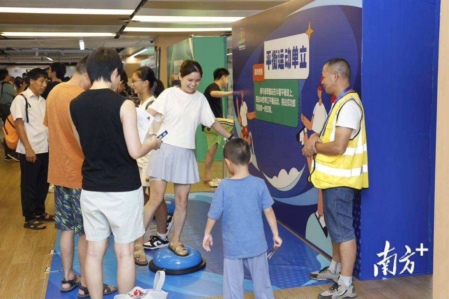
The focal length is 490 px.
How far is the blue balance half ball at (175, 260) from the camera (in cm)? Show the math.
Edge pixels: (152, 259), (201, 256)
Actual span ~ 37.1 cm
Span in the image = sqrt((201 - 152)**2 + (259 - 256)**2) = 49 px
Distance from the camera = focal length * actual span / span in the image = 490 * 37.1 / 49 = 371.0 cm
